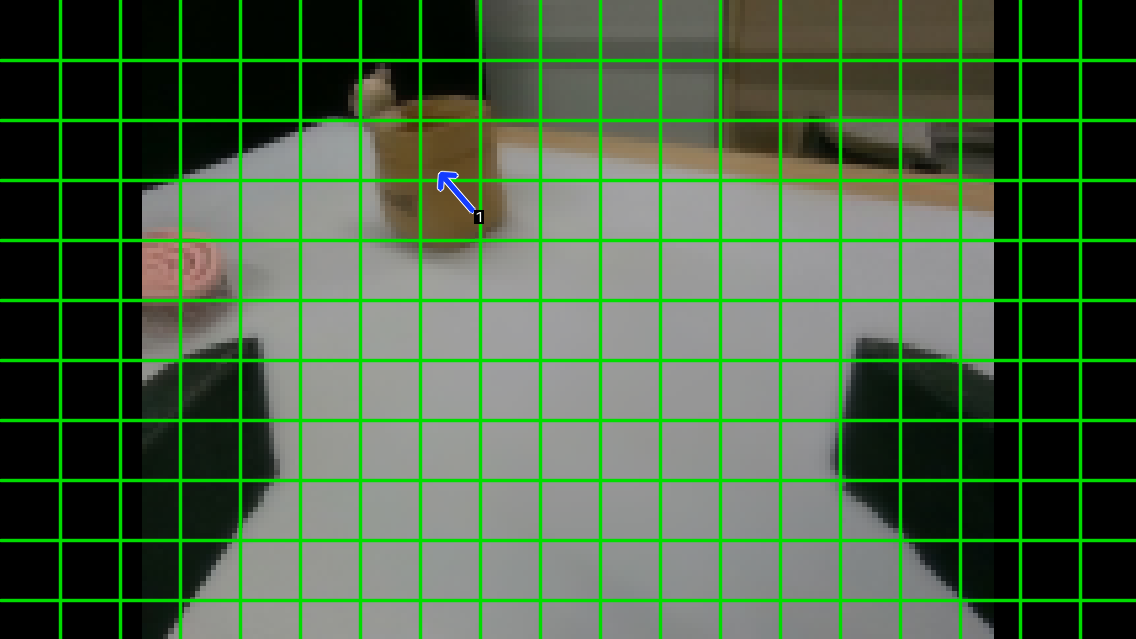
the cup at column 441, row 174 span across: 76 mm
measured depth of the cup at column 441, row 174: 340 mm
